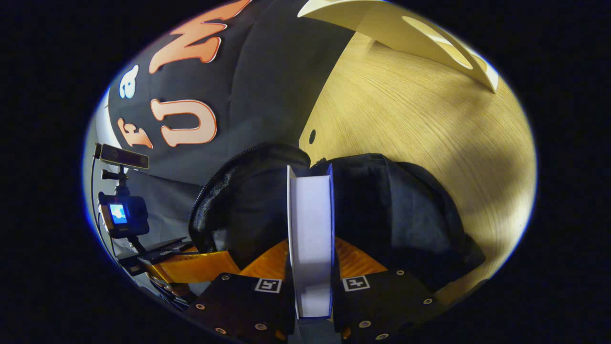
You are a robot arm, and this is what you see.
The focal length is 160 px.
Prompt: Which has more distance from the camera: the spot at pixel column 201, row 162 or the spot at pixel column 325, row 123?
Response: spot at pixel column 201, row 162

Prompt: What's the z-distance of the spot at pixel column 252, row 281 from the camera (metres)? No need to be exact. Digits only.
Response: 0.06

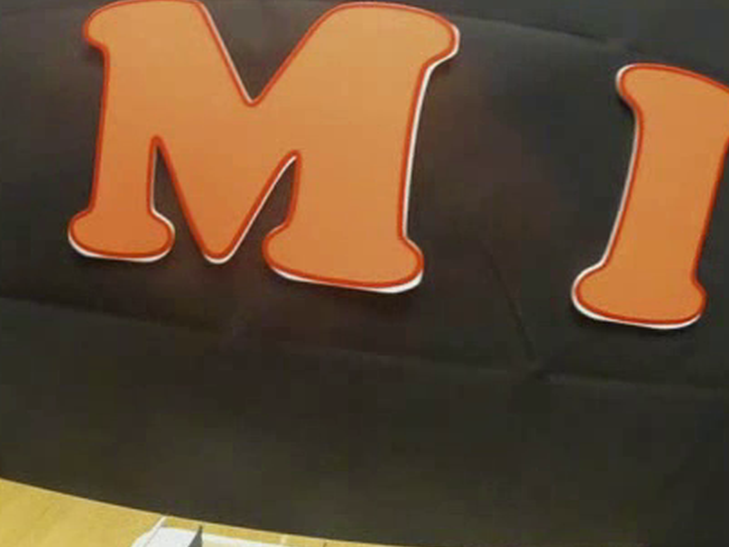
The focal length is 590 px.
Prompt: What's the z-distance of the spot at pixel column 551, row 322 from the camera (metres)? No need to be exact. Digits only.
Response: 0.56

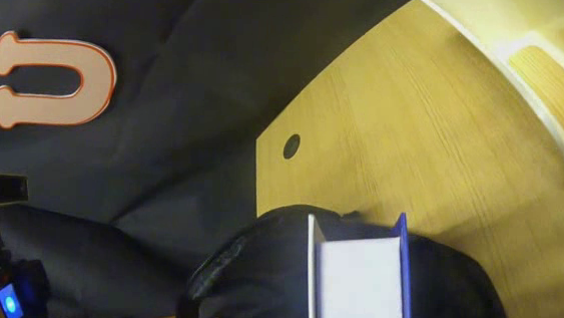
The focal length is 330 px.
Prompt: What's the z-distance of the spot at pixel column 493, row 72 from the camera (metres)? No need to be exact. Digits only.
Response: 0.32

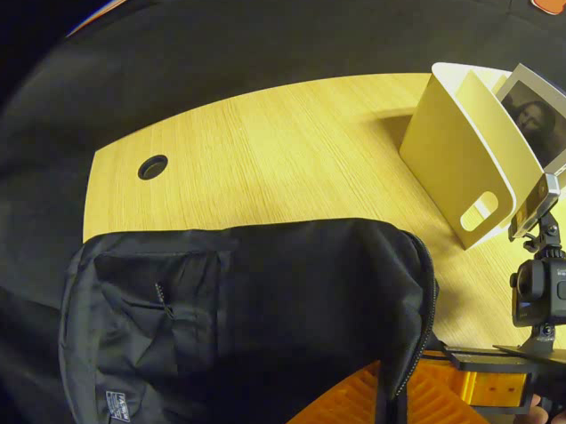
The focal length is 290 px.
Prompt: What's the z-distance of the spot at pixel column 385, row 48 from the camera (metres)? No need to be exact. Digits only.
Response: 0.51

